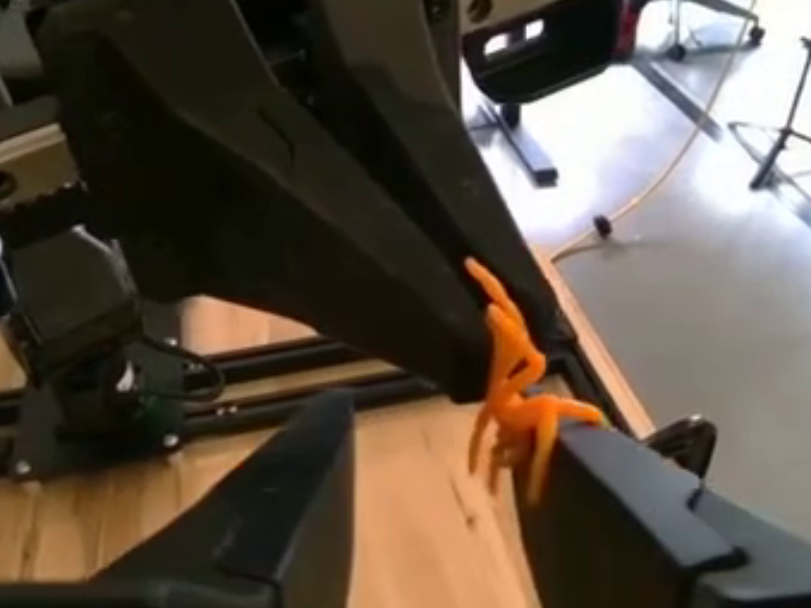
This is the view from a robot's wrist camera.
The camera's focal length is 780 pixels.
How far are the pincers' tips from the orange spider near column 527, row 415? A rough figure will do. I'd put it at 15 mm.
